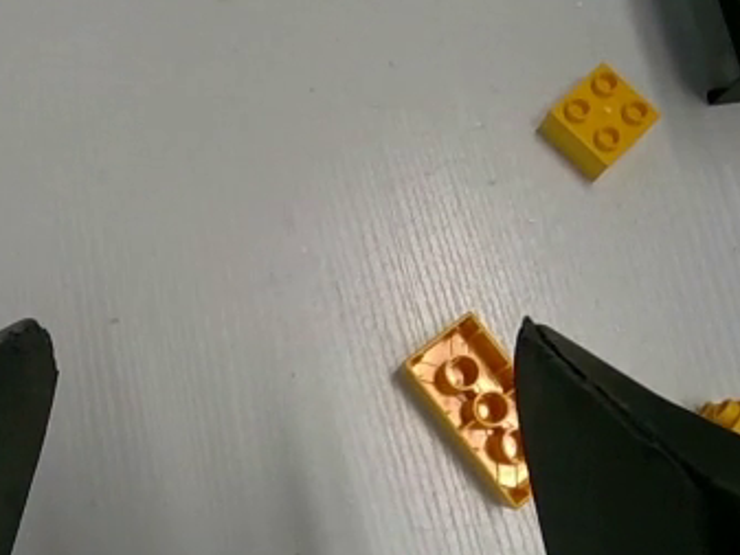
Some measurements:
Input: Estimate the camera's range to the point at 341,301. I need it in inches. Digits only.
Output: 13.2
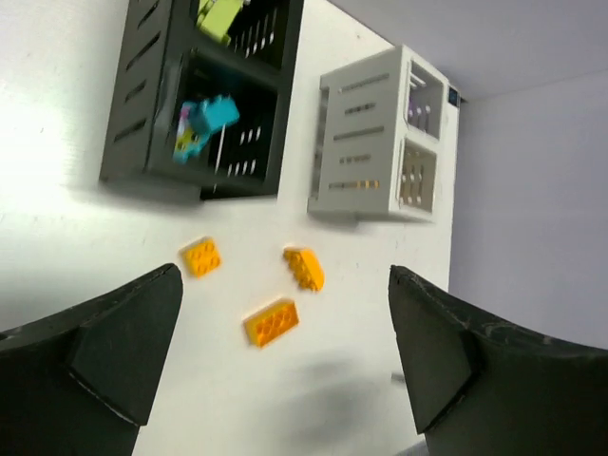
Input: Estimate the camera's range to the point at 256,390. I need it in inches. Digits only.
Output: 17.9
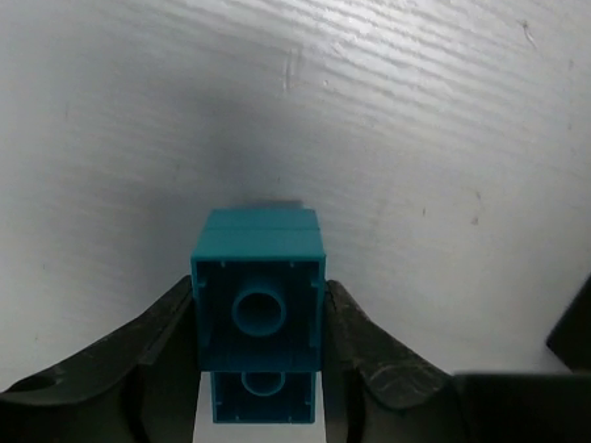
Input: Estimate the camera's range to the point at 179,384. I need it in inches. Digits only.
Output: 4.2
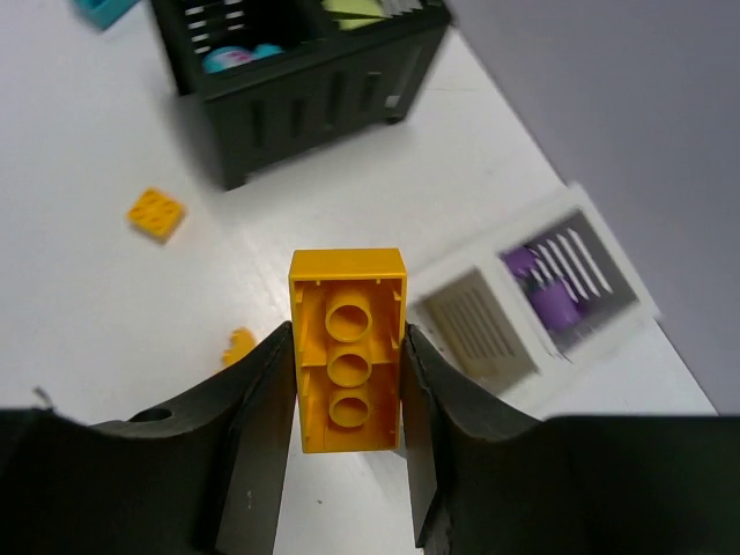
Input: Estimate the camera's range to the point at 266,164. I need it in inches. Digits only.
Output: 15.1
